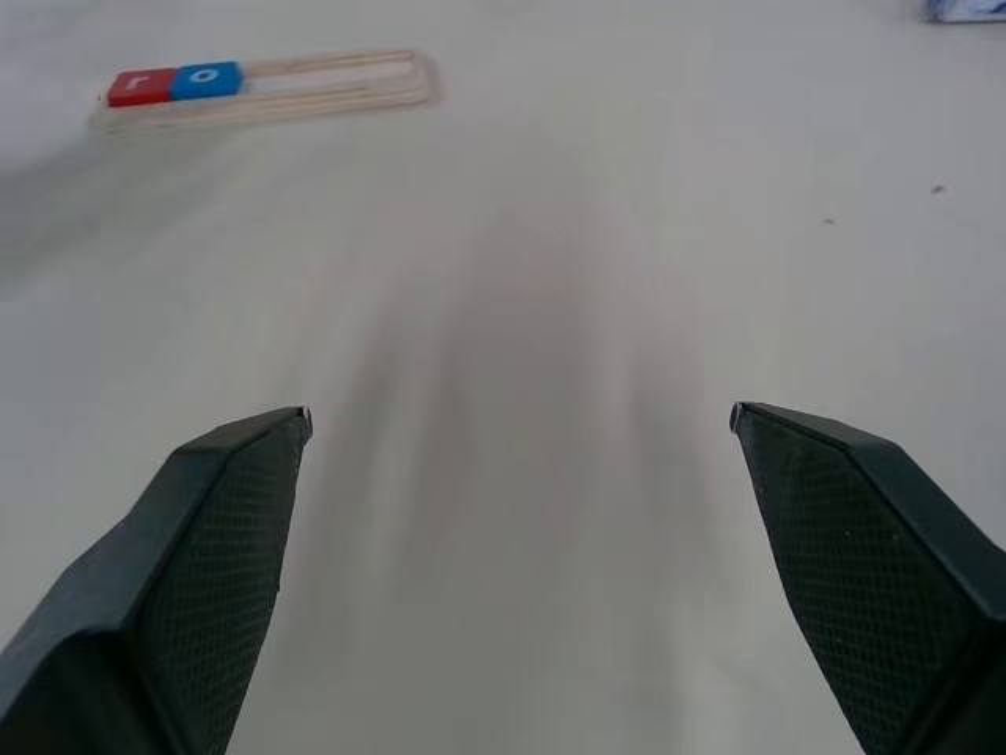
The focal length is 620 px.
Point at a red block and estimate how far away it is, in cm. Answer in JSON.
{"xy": [137, 87], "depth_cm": 32.4}
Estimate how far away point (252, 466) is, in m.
0.078
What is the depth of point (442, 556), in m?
0.157
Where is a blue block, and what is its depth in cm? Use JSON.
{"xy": [208, 79], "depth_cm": 31.9}
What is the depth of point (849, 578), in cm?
7.1
